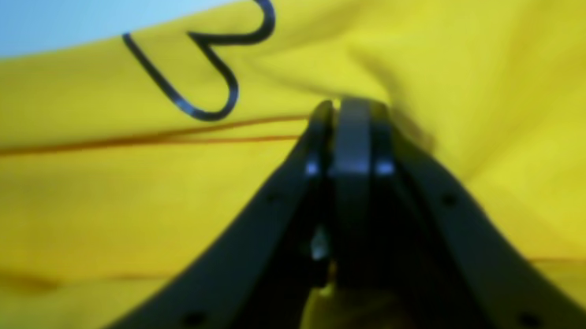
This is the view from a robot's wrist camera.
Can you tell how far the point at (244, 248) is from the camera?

7.2 cm.

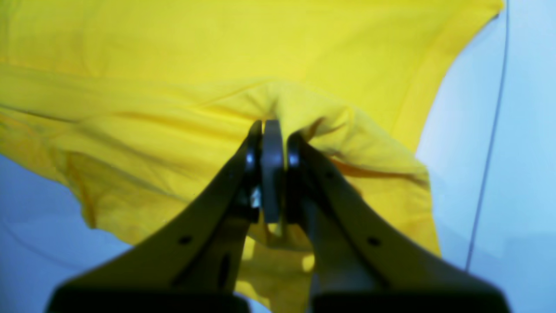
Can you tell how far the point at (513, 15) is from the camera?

14.6 cm.

